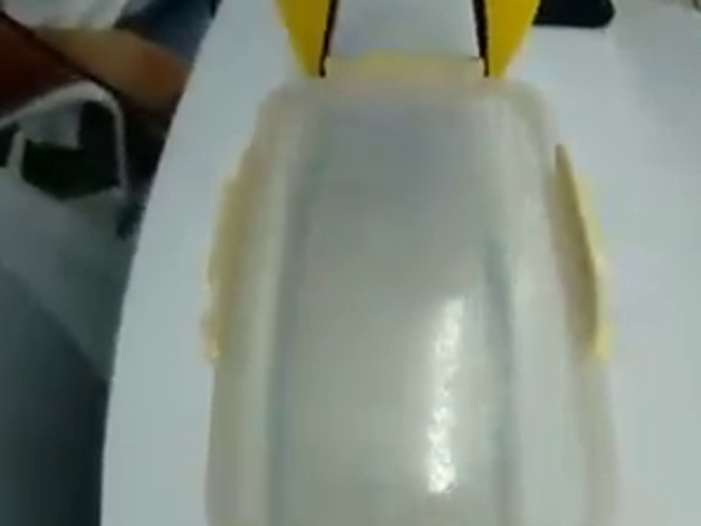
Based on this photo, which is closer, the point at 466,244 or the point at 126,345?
the point at 466,244

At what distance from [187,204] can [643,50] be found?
0.36m

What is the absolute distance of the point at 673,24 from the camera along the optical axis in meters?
0.35

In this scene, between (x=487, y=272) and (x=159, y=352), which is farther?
(x=159, y=352)

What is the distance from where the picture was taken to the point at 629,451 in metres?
0.20

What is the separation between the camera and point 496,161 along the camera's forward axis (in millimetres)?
207

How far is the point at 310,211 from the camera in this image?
0.20 metres

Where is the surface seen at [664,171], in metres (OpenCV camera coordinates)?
(0.199, -0.068, 0.276)

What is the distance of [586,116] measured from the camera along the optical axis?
11.71 inches

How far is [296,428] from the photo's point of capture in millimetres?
166

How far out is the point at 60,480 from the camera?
0.751 ft

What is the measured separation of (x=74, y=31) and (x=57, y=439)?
0.46 m

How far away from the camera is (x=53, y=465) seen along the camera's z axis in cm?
22.8

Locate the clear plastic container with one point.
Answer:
[409,331]

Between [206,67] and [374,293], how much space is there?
25.3 cm

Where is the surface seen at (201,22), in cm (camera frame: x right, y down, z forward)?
(-19.4, -31.2, 57.0)

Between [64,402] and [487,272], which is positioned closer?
[487,272]

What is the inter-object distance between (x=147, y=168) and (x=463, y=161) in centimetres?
49.0
